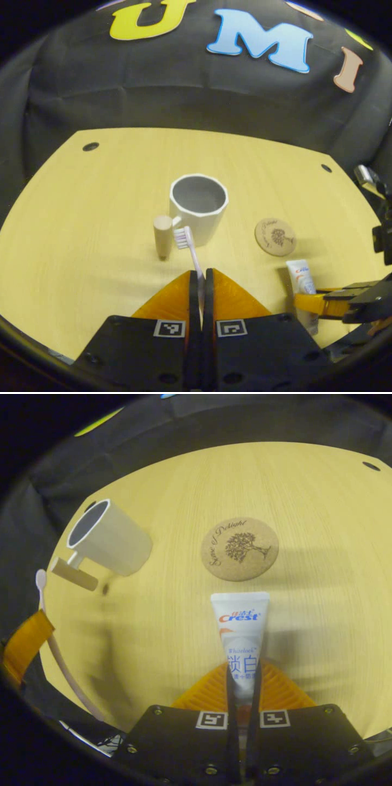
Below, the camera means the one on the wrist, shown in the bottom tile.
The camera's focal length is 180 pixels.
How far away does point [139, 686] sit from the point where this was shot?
17 cm
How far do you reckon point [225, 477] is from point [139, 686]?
37 cm
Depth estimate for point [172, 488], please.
28 cm
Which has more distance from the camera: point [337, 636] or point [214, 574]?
point [214, 574]
